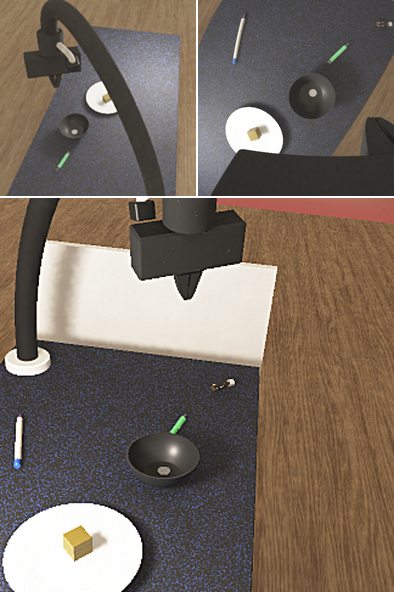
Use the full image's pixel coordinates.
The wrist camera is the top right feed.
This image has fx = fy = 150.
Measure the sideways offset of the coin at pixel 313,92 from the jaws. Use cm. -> Left: 5.8 cm.
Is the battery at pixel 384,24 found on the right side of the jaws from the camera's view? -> Yes.
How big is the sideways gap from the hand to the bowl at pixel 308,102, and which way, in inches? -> Left: 2.8 in.
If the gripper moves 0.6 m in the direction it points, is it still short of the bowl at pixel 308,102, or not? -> No.
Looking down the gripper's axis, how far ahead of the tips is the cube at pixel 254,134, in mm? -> 220 mm.
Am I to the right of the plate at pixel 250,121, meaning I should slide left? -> Yes.
